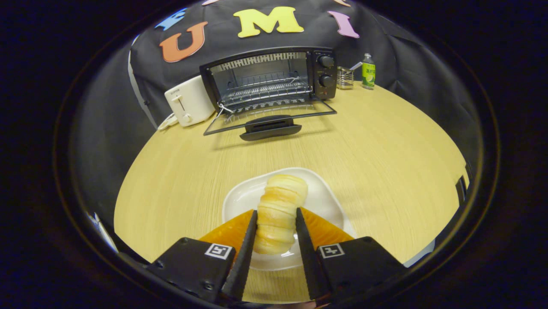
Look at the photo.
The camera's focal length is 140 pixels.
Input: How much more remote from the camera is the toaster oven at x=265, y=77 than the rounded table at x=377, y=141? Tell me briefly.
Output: About 9 in.
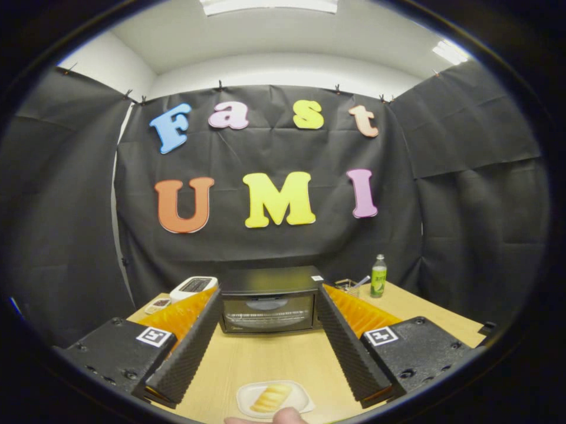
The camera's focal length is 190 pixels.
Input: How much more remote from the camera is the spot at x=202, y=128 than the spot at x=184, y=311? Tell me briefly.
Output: About 31 in.
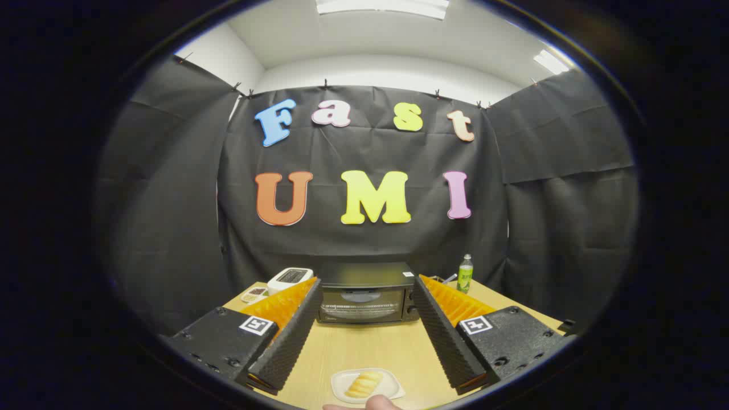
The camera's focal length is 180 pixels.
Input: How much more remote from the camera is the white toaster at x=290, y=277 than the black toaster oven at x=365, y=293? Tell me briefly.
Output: About 4 in.
